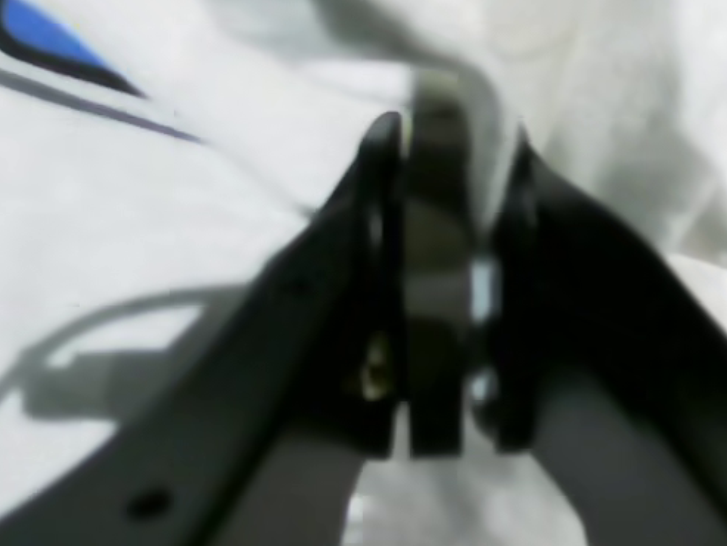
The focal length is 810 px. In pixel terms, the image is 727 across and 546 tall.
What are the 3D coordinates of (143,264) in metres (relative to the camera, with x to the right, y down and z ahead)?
(-0.036, -0.002, 0.142)

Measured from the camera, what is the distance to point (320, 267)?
0.09m

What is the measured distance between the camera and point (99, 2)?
12.9cm

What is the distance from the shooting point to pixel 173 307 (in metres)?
0.14

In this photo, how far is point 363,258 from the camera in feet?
0.29

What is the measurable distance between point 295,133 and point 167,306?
3.7cm

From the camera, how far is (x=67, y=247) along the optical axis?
14.2 centimetres

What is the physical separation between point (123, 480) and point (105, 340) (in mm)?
83

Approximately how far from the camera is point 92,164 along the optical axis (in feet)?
0.46

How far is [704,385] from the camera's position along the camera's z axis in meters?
0.07

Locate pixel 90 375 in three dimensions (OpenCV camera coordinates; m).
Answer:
(-0.045, 0.016, 0.144)

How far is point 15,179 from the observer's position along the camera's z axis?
141 mm

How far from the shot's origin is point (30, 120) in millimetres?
140

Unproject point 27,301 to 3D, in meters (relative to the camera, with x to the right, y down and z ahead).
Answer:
(-0.055, 0.004, 0.143)
